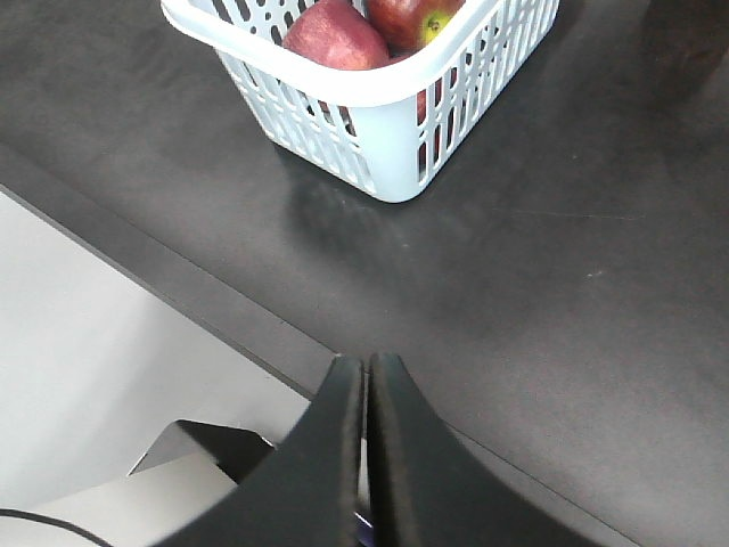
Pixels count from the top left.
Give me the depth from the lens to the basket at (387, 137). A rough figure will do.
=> 31cm
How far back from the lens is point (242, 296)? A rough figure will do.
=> 33cm
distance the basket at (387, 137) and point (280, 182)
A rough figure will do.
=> 13cm
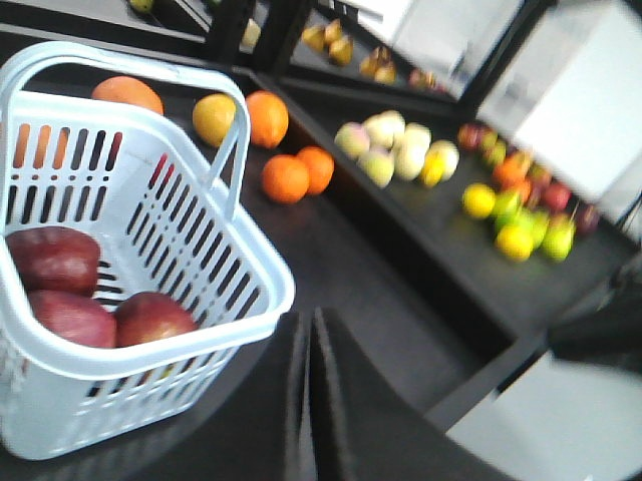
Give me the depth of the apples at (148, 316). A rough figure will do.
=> 40cm
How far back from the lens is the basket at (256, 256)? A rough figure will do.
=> 40cm
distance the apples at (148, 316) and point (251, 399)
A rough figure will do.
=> 35cm
